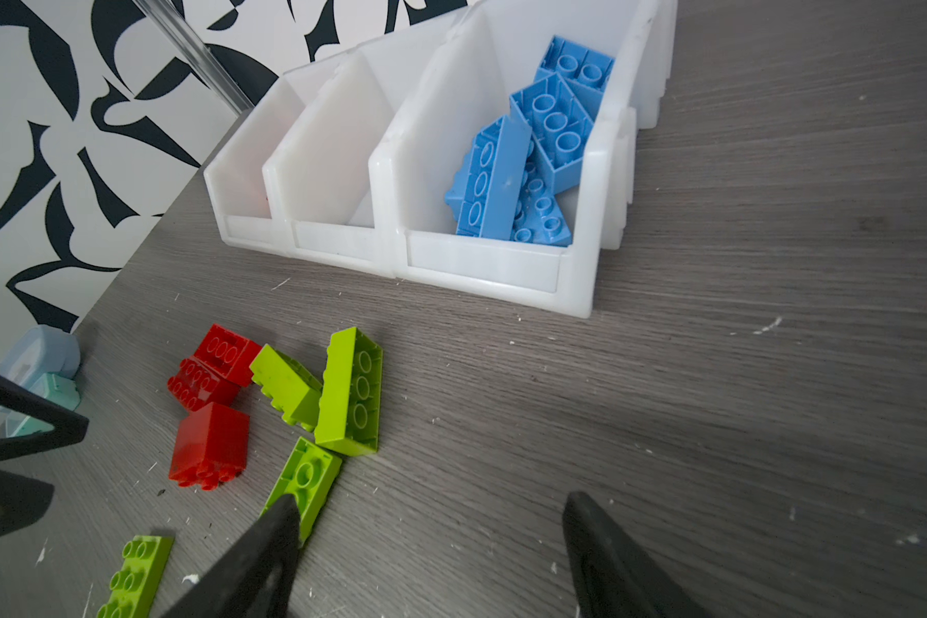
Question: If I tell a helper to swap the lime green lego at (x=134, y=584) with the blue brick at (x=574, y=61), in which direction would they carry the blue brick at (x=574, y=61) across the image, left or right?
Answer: left

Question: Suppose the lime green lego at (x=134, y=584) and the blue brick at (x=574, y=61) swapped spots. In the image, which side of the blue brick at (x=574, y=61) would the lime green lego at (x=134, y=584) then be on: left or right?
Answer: right

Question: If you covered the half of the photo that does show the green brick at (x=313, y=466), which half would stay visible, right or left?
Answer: right

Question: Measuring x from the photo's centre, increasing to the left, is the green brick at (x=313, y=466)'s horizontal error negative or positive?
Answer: positive

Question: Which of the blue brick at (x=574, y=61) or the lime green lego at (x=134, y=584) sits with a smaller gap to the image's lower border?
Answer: the lime green lego

